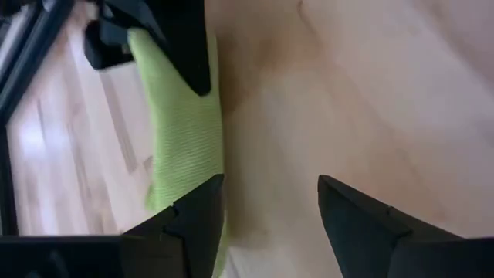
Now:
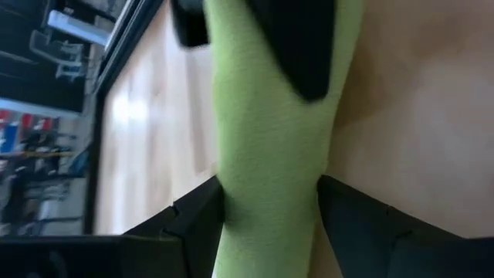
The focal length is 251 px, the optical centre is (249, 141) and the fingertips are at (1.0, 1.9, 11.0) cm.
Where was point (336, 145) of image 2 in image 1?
[225, 127]
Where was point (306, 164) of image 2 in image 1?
[212, 139]
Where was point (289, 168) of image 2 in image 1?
[203, 143]
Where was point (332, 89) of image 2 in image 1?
[213, 87]
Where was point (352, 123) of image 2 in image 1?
[231, 112]
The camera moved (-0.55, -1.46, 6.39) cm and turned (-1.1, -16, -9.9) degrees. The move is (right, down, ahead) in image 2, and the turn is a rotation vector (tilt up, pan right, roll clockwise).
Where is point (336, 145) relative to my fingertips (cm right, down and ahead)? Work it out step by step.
Same point in image 1: (225, 127)
Lens distortion: small
With the camera's turn undone = (225, 127) rotated by (1.1, 16, 9.9) degrees = (299, 124)
Parallax in x = 299 - 336 = -37 px
Pixels from centre = 299 - 249 = 50 px
Depth = (focal length · move right - pixels from centre · move ahead) / parallax = (251 · (-0.55) - 50 · 6.39) / (-37) = (-138.05 - 319.5) / (-37) = -457.55 / (-37) = 12.4 cm
Right of the camera = (x - centre x) · depth / focal length = (336 - 249) · 12.4 / 251 = 4.3 cm
Down from the camera = (y - centre y) · depth / focal length = (145 - 141) · 12.4 / 251 = 0.2 cm
From the fingertips = (right, down, depth) - fingertips = (4.3, 0.2, 12.4) - (1.0, 1.9, 11.0) = (3.3, -1.7, 1.4) cm
Would the fingertips close on that exact spot? no
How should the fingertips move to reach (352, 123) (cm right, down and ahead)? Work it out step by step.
Same point in image 1: (231, 112)
Lens distortion: small
With the camera's turn undone = (231, 112) rotated by (1.1, 16, 9.9) degrees = (307, 110)
Parallax in x = 307 - 352 = -45 px
Pixels from centre = 307 - 249 = 58 px
Depth = (focal length · move right - pixels from centre · move ahead) / parallax = (251 · (-0.55) - 58 · 6.39) / (-45) = (-138.05 - 370.62) / (-45) = -508.67 / (-45) = 11.3 cm
Right of the camera = (x - centre x) · depth / focal length = (352 - 249) · 11.3 / 251 = 4.6 cm
Down from the camera = (y - centre y) · depth / focal length = (123 - 141) · 11.3 / 251 = -0.8 cm
From the fingertips = (right, down, depth) - fingertips = (4.6, -0.8, 11.3) - (1.0, 1.9, 11.0) = (3.6, -2.7, 0.3) cm
Would the fingertips close on that exact spot? no
